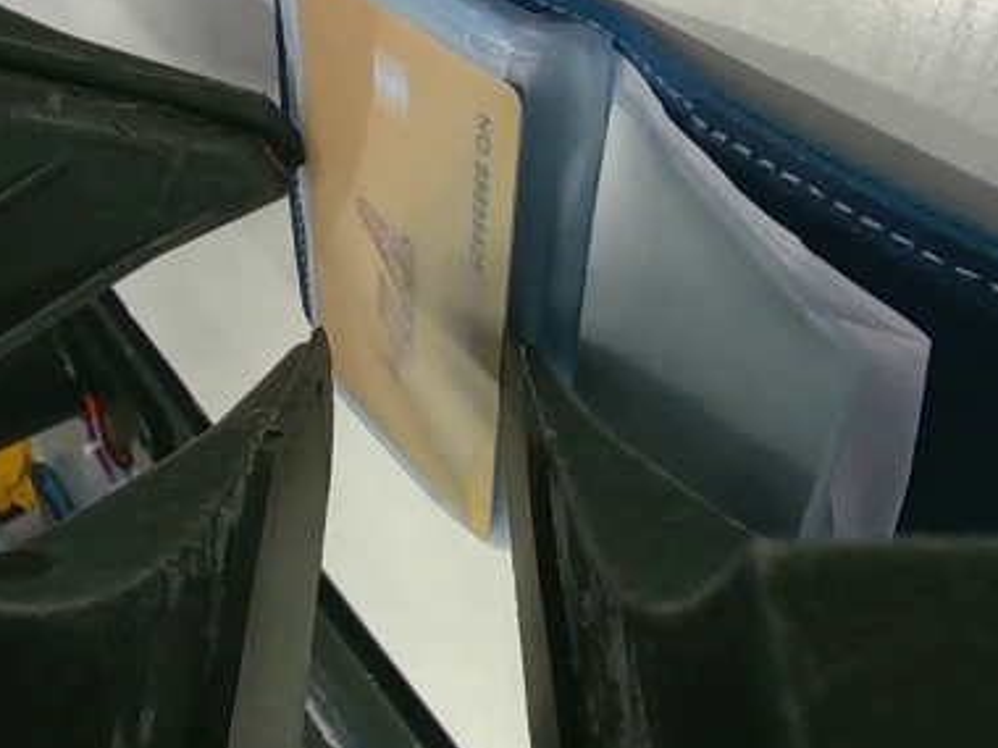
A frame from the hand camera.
Q: Sighting down the gripper, is the tan-gold card within 1 cm of that line?
A) No
B) Yes
A: A)
Q: How far away along the pointing direction is the tan-gold card from the gripper fingertips?
A: 2.3 cm
